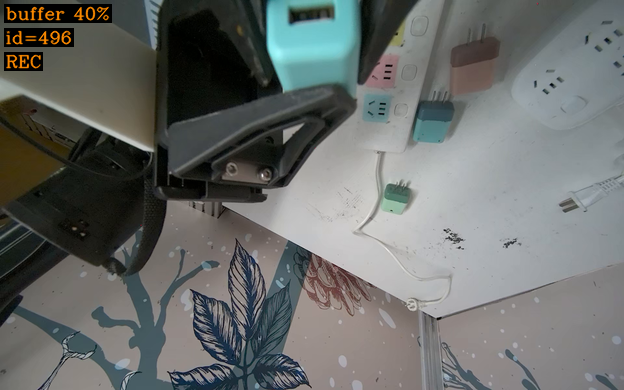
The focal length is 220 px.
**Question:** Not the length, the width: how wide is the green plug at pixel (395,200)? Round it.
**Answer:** 4 centimetres, roughly.

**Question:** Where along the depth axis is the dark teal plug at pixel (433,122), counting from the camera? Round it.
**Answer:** I'd estimate 29 centimetres.

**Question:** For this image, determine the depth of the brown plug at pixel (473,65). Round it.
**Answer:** Estimated at 24 centimetres.

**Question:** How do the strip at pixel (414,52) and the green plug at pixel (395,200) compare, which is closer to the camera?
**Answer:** Should be the strip.

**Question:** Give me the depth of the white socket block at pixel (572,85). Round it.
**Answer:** Roughly 22 centimetres.

